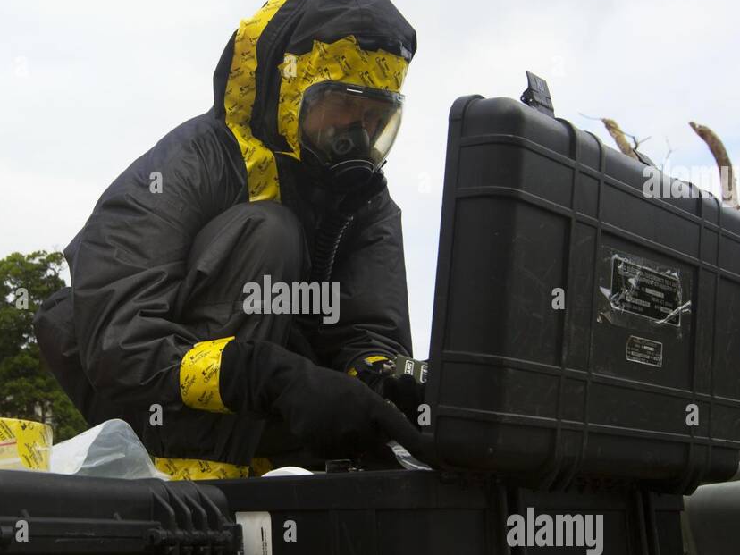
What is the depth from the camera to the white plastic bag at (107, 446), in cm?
230.5
